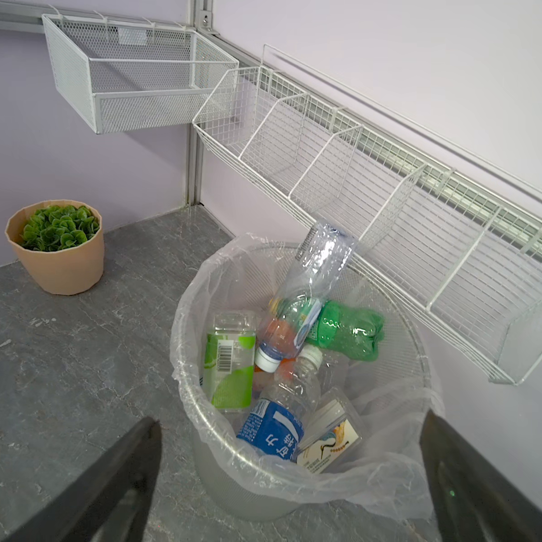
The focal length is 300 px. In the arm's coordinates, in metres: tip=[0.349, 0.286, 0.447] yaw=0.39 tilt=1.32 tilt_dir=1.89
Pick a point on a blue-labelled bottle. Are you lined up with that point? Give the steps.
Blue-labelled bottle: at (271, 432)
Where the gripper would land, going straight down: below the image
Error right in the image: about 0.043 m
Error up in the image: about 0.089 m
Image right, in the arm's axes = (cos(yaw), sin(yaw)) = (cos(0.39), sin(0.39)) = (0.925, 0.380)
Image up, in the arm's axes = (-sin(yaw), cos(yaw)) = (-0.380, 0.925)
Move = error right * image right + error up * image up = 0.043 * (0.925, 0.380) + 0.089 * (-0.380, 0.925) = (0.006, 0.099) m
Goal = tip + move = (0.349, 0.286) + (0.006, 0.099) = (0.355, 0.385) m
Length of the move = sqrt(0.006^2 + 0.099^2) = 0.099 m
Lined up (within 0.02 m)? 0.099 >= 0.02, so no
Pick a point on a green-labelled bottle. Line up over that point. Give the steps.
Green-labelled bottle: at (228, 362)
Where the gripper would land, going straight down: below the image
Error right in the image: about -0.012 m
Error up in the image: about 0.141 m
Image right, in the arm's axes = (cos(yaw), sin(yaw)) = (cos(0.39), sin(0.39)) = (0.925, 0.380)
Image up, in the arm's axes = (-sin(yaw), cos(yaw)) = (-0.380, 0.925)
Move = error right * image right + error up * image up = -0.012 * (0.925, 0.380) + 0.141 * (-0.380, 0.925) = (-0.065, 0.126) m
Goal = tip + move = (0.349, 0.286) + (-0.065, 0.126) = (0.284, 0.412) m
Length of the move = sqrt((-0.065)^2 + 0.126^2) = 0.142 m
Lined up before moving (within 0.02 m)? 0.142 >= 0.02, so no
